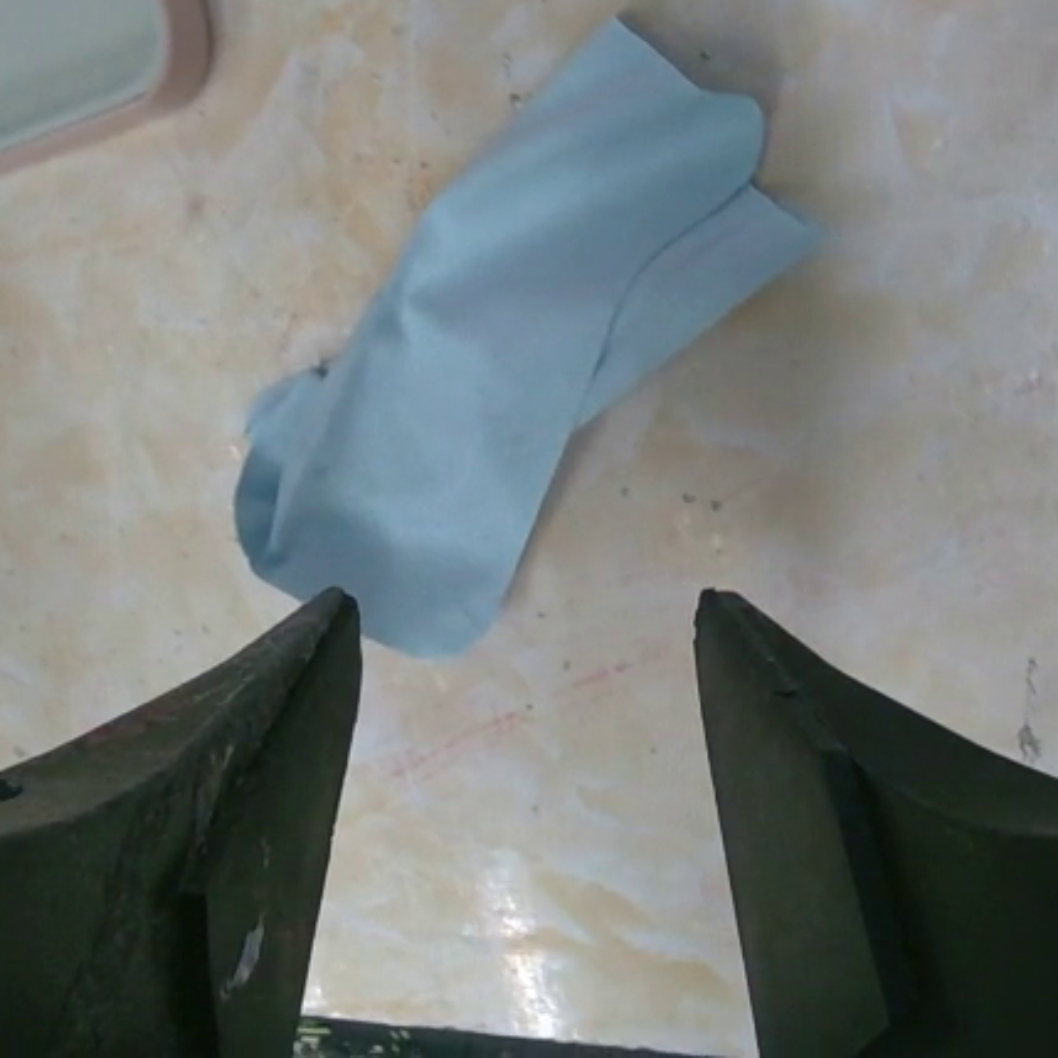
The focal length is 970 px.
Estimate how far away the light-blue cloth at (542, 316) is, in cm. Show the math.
Actual span ~ 12.5 cm
Endpoints: (301, 598), (731, 96)
Span in pixels = sqrt((731 - 301)**2 + (598 - 96)**2) = 661 px
Distance from the camera = focal length * actual span / span in pixels = 970 * 12.5 / 661 = 18.3 cm
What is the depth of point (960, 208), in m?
0.161
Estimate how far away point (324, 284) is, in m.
0.201
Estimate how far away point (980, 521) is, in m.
0.175
